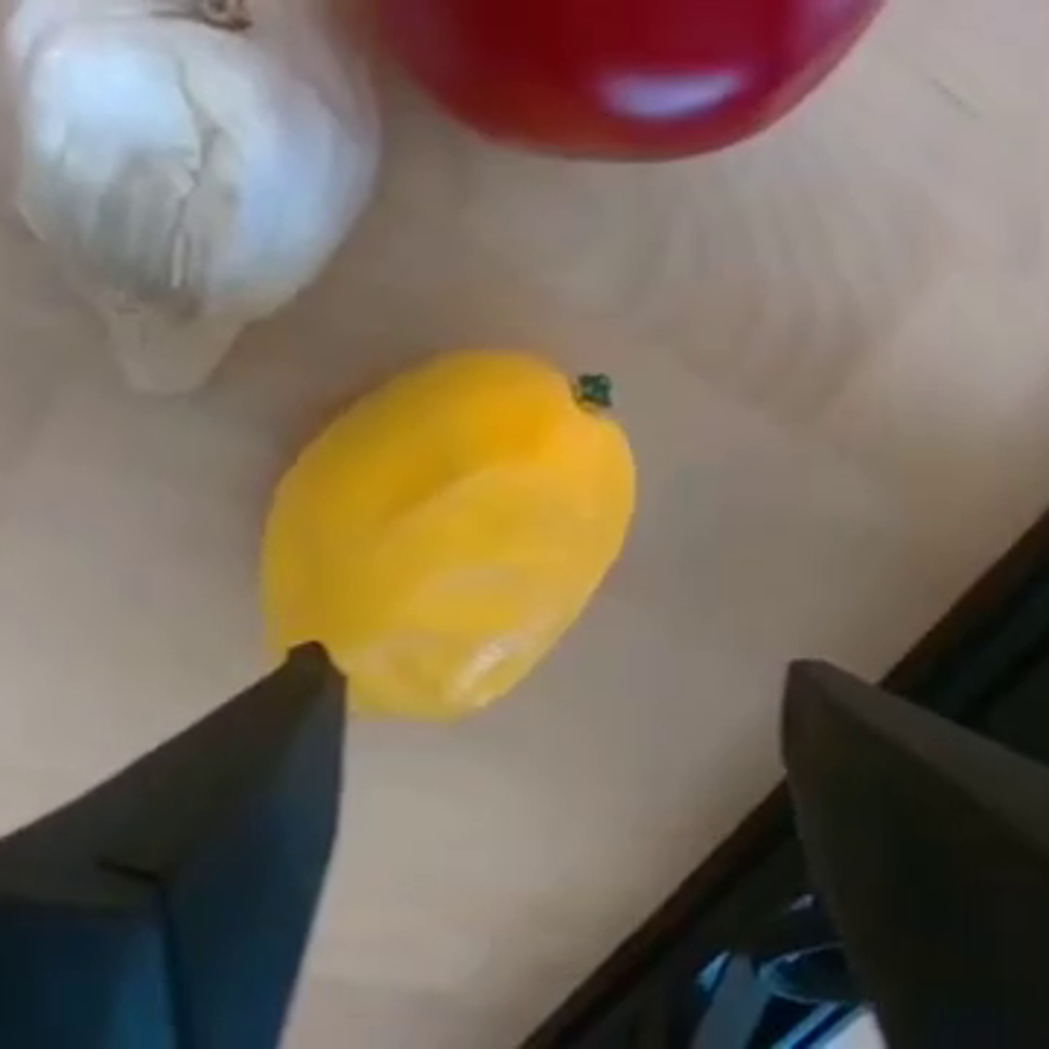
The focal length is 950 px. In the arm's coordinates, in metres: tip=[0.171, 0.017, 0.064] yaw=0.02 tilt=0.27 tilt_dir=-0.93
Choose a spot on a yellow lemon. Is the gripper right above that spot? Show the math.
Yellow lemon: pixel (456, 496)
Spot straight below the gripper: (525, 534)
Error right in the image ≈ -0.009 m
Error up in the image ≈ 0.006 m
Image right, in the arm's axes = (cos(yaw), sin(yaw)) = (cos(0.02), sin(0.02)) = (1.000, 0.020)
Image up, in the arm's axes = (-sin(yaw), cos(yaw)) = (-0.020, 1.000)
Move = error right × image right + error up × image up = -0.009 × (1.000, 0.020) + 0.006 × (-0.020, 1.000) = (-0.009, 0.006) m
Target = tip + move = (0.171, 0.017) + (-0.009, 0.006) = (0.162, 0.023) m
Distance to move = √((-0.009)² + 0.006²) = 0.011 m
Lined up (within 0.02 m)? 0.011 < 0.02, so yes
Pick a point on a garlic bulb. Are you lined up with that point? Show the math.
Garlic bulb: pixel (196, 100)
Spot straight below the gripper: (525, 534)
Error right in the image ≈ -0.037 m
Error up in the image ≈ 0.058 m
Image right, in the arm's axes = (cos(yaw), sin(yaw)) = (cos(0.02), sin(0.02)) = (1.000, 0.020)
Image up, in the arm's axes = (-sin(yaw), cos(yaw)) = (-0.020, 1.000)
Move = error right × image right + error up × image up = -0.037 × (1.000, 0.020) + 0.058 × (-0.020, 1.000) = (-0.038, 0.057) m
Target = tip + move = (0.171, 0.017) + (-0.038, 0.057) = (0.133, 0.074) m
Distance to move = √((-0.038)² + 0.057²) = 0.069 m
Lined up (within 0.02 m)? 0.069 ≥ 0.02, so no
